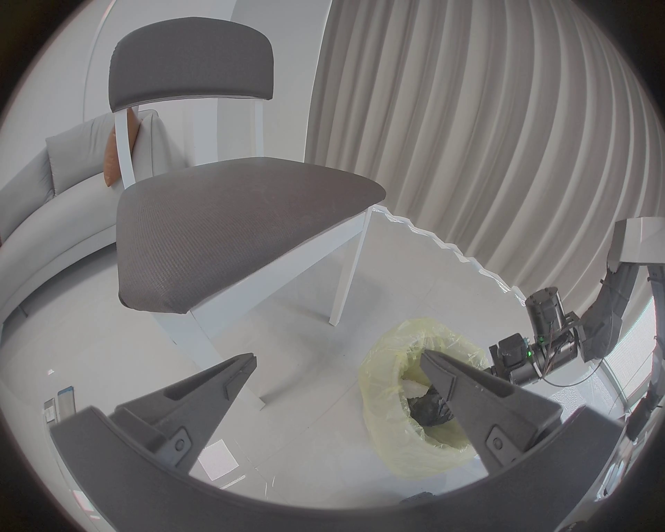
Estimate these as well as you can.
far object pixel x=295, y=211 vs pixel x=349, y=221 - Pixel x=349, y=221
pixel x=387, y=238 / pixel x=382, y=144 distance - 80.8 cm
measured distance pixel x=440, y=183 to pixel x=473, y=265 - 62.4 cm
